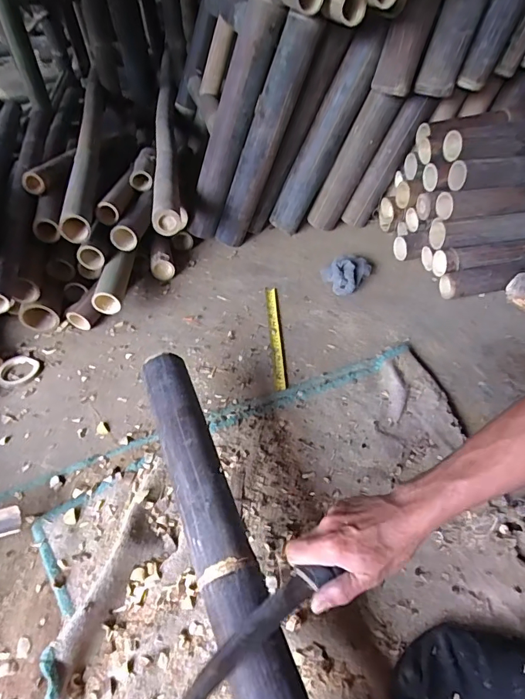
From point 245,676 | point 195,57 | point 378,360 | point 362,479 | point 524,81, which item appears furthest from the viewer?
point 195,57

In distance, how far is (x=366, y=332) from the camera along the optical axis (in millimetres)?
876

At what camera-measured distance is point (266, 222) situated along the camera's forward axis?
44.84 inches

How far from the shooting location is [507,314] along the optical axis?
34.46 inches

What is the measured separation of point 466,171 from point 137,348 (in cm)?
74.0

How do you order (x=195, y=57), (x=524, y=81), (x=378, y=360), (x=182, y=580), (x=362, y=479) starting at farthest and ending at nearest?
(x=195, y=57), (x=524, y=81), (x=378, y=360), (x=362, y=479), (x=182, y=580)

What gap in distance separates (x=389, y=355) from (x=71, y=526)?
1.902ft

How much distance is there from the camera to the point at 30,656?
515mm

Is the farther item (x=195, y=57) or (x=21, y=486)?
(x=195, y=57)

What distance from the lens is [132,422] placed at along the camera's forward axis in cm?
75.4

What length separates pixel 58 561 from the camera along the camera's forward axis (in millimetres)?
587

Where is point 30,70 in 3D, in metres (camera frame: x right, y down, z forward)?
(-0.725, -0.877, 1.418)

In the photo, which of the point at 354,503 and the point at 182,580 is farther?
the point at 182,580

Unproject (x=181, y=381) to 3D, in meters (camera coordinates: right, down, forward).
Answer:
(-0.116, 0.046, 0.637)

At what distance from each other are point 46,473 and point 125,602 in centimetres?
24.9

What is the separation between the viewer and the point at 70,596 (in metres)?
0.559

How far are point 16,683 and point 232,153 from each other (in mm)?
952

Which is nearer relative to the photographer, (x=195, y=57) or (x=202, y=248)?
(x=202, y=248)

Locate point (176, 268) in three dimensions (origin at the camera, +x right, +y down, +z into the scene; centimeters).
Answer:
(-19.5, -18.5, 102.3)

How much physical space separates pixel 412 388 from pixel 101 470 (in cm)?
52.7

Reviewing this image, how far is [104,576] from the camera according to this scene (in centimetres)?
54.6

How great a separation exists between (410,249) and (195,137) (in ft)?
2.789

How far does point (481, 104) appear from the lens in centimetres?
97.1
